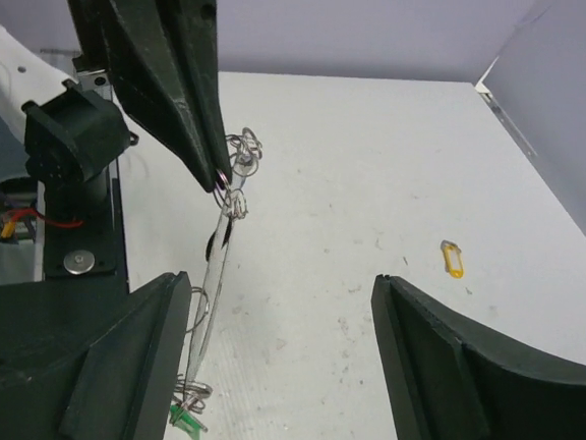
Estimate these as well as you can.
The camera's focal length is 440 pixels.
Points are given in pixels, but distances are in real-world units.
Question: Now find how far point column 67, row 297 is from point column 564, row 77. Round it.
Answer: 85 centimeters

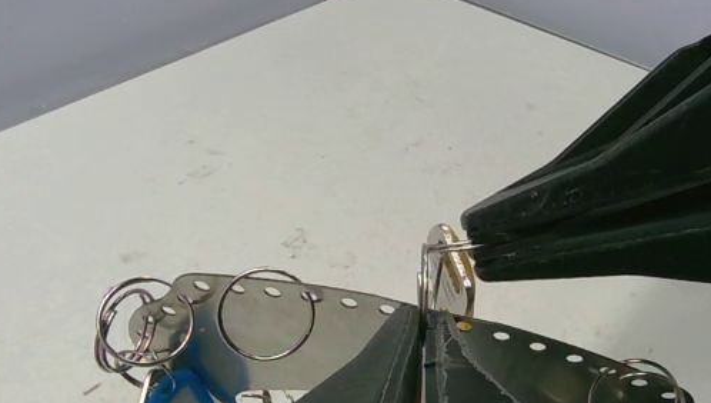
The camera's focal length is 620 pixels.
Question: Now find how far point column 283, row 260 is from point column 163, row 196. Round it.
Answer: 15 centimeters

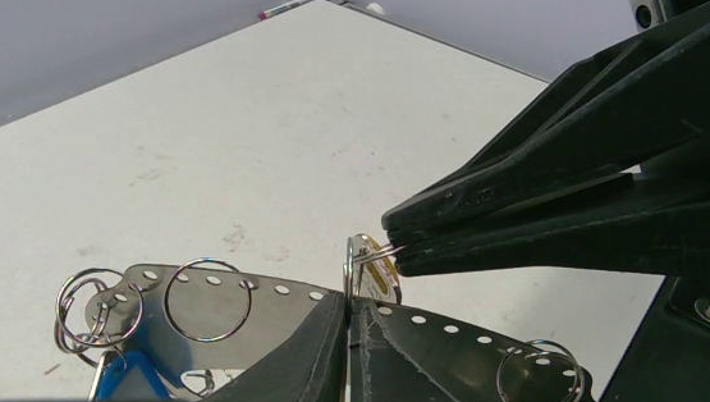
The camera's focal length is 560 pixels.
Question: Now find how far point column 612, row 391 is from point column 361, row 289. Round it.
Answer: 37 centimeters

